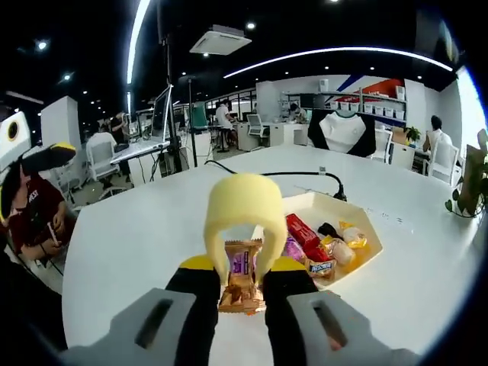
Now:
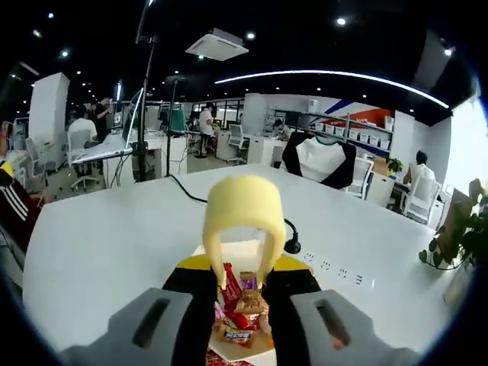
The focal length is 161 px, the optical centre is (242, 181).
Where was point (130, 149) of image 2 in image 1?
[167, 142]
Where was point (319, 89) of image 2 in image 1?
[327, 68]
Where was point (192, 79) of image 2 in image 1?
[202, 77]
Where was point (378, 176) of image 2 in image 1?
[398, 146]
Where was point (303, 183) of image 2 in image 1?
[331, 155]
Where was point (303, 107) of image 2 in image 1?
[316, 88]
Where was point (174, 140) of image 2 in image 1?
[197, 137]
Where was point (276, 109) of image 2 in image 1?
[289, 94]
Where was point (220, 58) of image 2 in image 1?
[225, 52]
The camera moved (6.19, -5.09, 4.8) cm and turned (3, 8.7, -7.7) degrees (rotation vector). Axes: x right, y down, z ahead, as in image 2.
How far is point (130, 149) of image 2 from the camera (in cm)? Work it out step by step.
In image 1: (167, 142)
Lens distortion: too large to triangulate
Estimated depth ~ 50.0 cm
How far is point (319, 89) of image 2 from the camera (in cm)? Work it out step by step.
In image 1: (327, 68)
Lens distortion: too large to triangulate
Estimated depth ~ 393.3 cm
